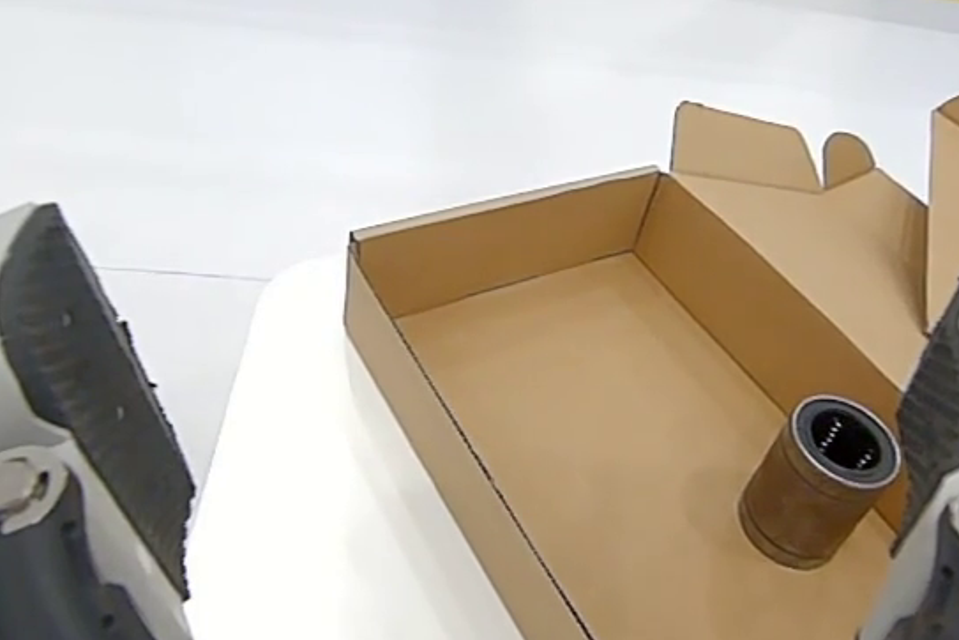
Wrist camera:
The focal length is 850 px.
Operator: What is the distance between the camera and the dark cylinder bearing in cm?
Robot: It's 39.1 cm away.
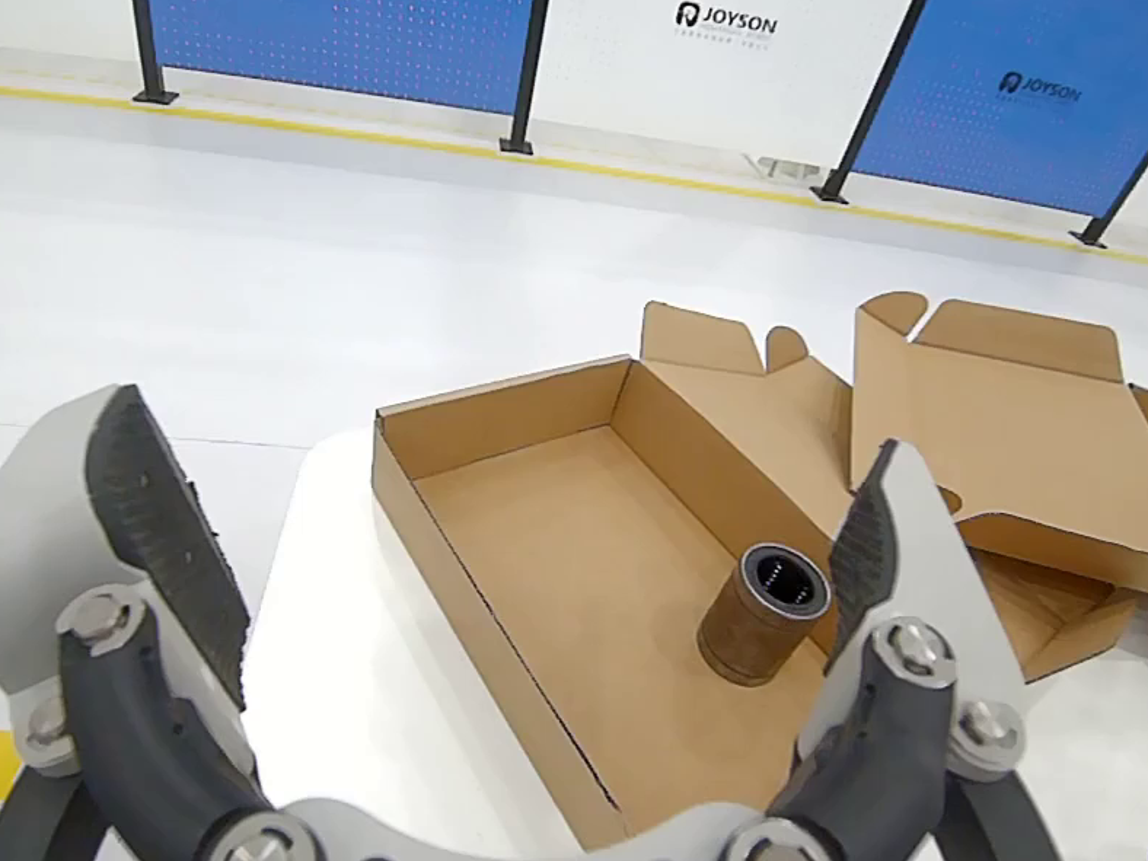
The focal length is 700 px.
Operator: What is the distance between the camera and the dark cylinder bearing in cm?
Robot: It's 39.2 cm away.
